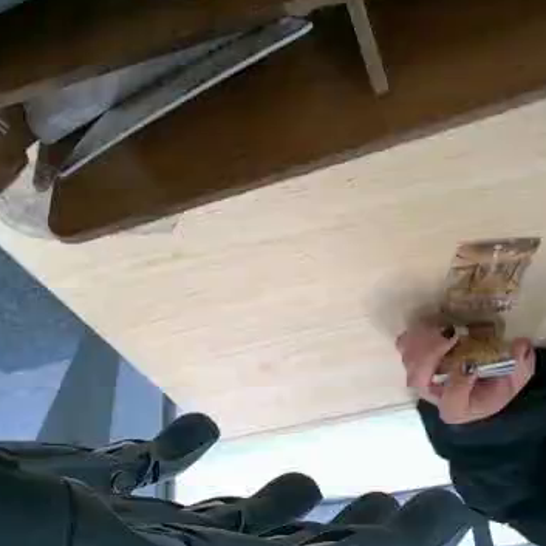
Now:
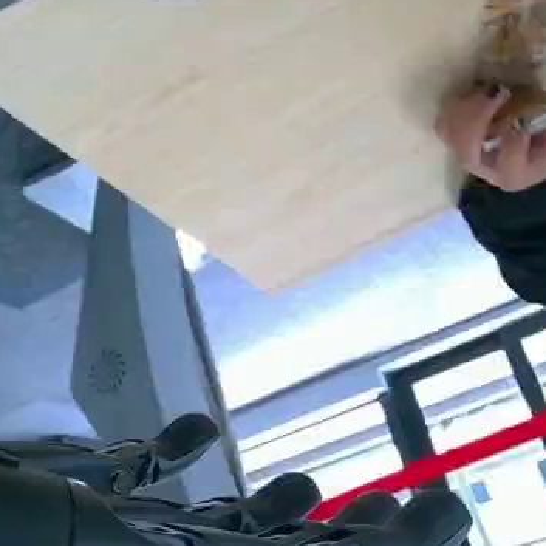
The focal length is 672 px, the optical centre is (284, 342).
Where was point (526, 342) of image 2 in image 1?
[495, 523]
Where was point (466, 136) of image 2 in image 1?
[418, 364]
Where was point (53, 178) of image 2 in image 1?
hidden
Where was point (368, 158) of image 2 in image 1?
[335, 350]
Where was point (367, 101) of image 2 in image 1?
[339, 305]
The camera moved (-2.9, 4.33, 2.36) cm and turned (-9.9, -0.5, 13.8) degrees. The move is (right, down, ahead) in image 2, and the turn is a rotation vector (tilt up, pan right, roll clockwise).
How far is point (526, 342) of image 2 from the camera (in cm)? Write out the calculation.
Match in image 1: (495, 523)
Lens distortion: small
Without the rotation = (495, 523) rotated by (9.9, 0.5, -13.8) degrees = (519, 350)
Parallax in y = 350 - 342 = 8 px, too small to triangulate
Depth ~ 348.3 cm
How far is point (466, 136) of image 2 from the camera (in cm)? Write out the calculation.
Match in image 1: (418, 364)
Lens distortion: small
Without the rotation = (418, 364) rotated by (9.9, 0.5, -13.8) degrees = (413, 214)
Parallax in y = 214 - 136 = 78 px
Pixels from centre = 214 - 342 = -128 px
Depth = (focal length * move down - pixels from centre * move ahead) / parallax = (672 * 4.33 - (-128) * 2.36) / 78 = (2909.76 - (-302.08)) / 78 = 3211.84 / 78 = 41.2 cm
